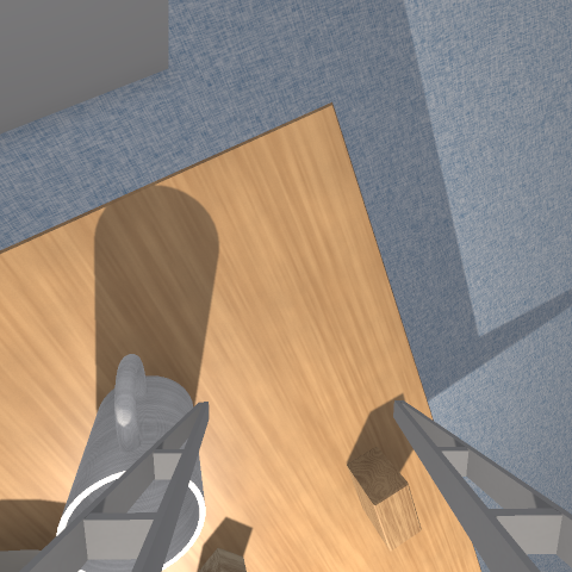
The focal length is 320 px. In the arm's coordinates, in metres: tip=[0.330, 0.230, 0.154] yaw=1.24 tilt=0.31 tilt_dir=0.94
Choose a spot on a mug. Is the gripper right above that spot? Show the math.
Mug: at (114, 458)
Where the gripper would land: (228, 295)
Gap right in the image: about -0.072 m
Gap up in the image: about -0.055 m
Image right, in the arm's axes = (cos(yaw), sin(yaw)) = (cos(1.24), sin(1.24)) = (0.325, 0.946)
Image up, in the arm's axes = (-sin(yaw), cos(yaw)) = (-0.946, 0.325)
Move = gap right * image right + gap up * image up = -0.072 * (0.325, 0.946) + (-0.055) * (-0.946, 0.325) = (0.029, -0.086) m
Goal = tip + move = (0.330, 0.230) + (0.029, -0.086) = (0.359, 0.144) m
Length of the move = sqrt(0.029^2 + (-0.086)^2) = 0.091 m
Lined up (within 0.02 m)? 0.091 >= 0.02, so no
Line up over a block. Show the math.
Block: at (385, 497)
Where the gripper would land: (228, 295)
Gap right in the image: about 0.119 m
Gap up in the image: about -0.176 m
Image right, in the arm's axes = (cos(yaw), sin(yaw)) = (cos(1.24), sin(1.24)) = (0.325, 0.946)
Image up, in the arm's axes = (-sin(yaw), cos(yaw)) = (-0.946, 0.325)
Move = gap right * image right + gap up * image up = 0.119 * (0.325, 0.946) + (-0.176) * (-0.946, 0.325) = (0.205, 0.055) m
Goal = tip + move = (0.330, 0.230) + (0.205, 0.055) = (0.535, 0.285) m
Length of the move = sqrt(0.205^2 + 0.055^2) = 0.212 m
Lined up before moving (within 0.02 m)? 0.212 >= 0.02, so no
